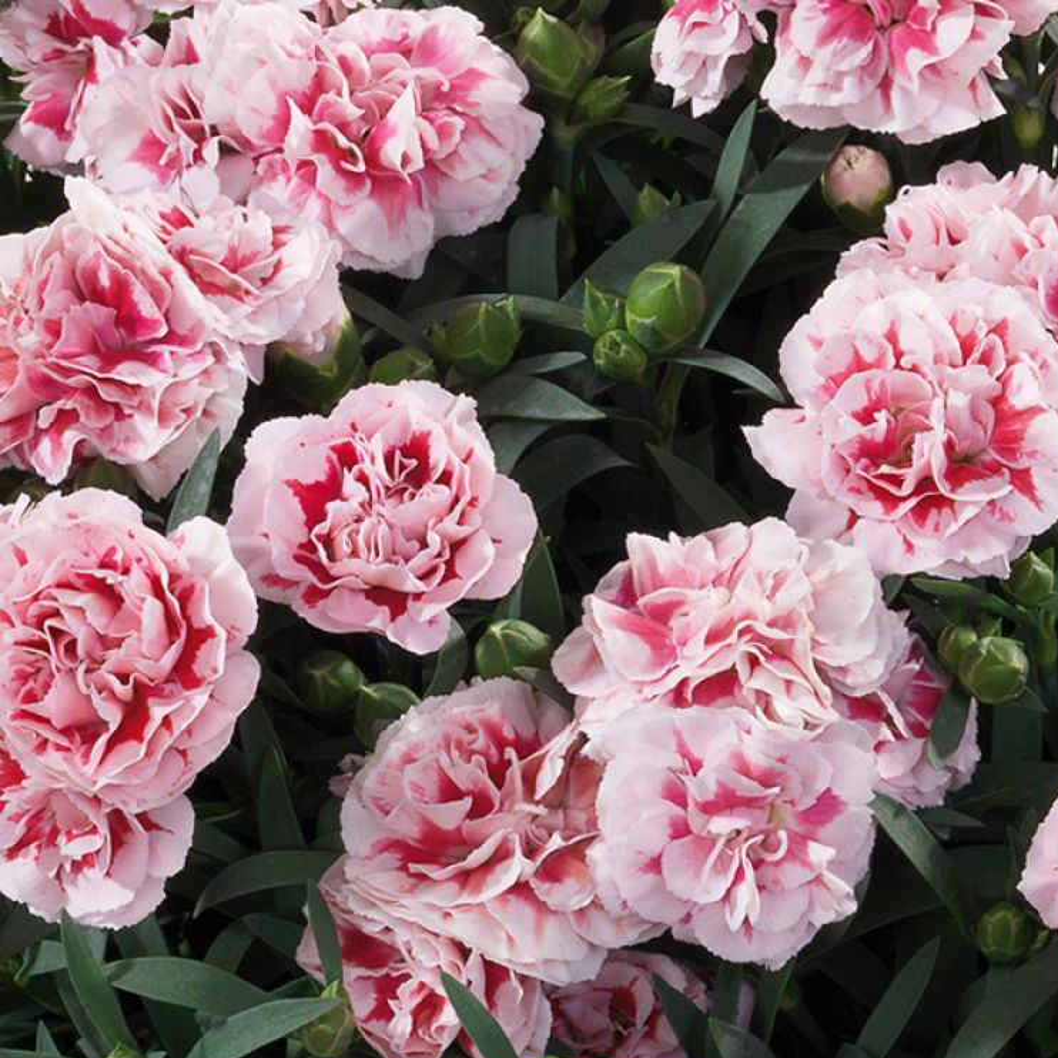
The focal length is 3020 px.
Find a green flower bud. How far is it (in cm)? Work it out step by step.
Location: (479, 337)
Edge pixels: (437, 357), (522, 317)
Apparent size = sqrt((522 - 437)**2 + (357 - 317)**2) = 94 px
Actual size ~ 1.6 cm
Depth = focal length * actual size / apparent size = 3020 * 1.6 / 94 = 51.4 cm
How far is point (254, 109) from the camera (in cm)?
52.2
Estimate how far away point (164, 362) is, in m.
0.48
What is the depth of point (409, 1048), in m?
0.47
